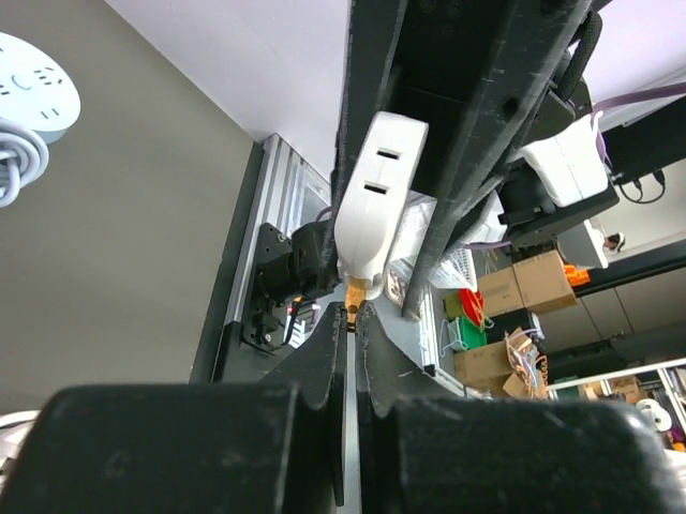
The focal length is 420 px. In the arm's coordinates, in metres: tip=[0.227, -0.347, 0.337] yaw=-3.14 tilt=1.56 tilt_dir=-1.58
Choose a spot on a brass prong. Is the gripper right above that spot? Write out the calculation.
Brass prong: at (352, 291)
Where the gripper would land: (14, 453)
Error right in the image ≈ -0.015 m (measured parallel to the ground, though from here the point appears right of the landing spot)
Error up in the image ≈ -0.004 m
Image right, in the arm's axes = (cos(yaw), sin(yaw)) = (cos(-3.14), sin(-3.14)) = (-1.000, -0.002)
Image up, in the arm's axes = (-sin(yaw), cos(yaw)) = (0.002, -1.000)
Move = error right × image right + error up × image up = -0.015 × (-1.000, -0.002) + (-0.004) × (0.002, -1.000) = (0.015, 0.004) m
Goal = tip + move = (0.227, -0.347) + (0.015, 0.004) = (0.242, -0.343) m
Length of the move = √(0.015² + 0.004²) = 0.016 m
Lined up (within 0.02 m)? 0.016 < 0.02, so yes
